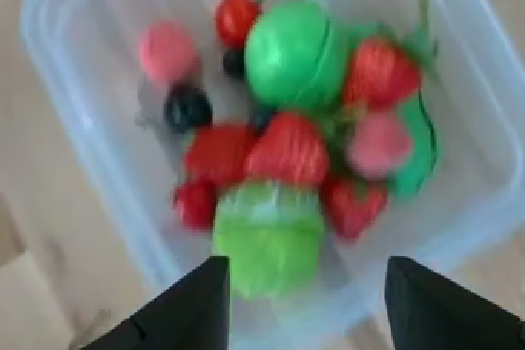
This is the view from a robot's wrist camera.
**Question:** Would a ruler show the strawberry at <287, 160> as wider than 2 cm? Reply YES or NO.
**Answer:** YES

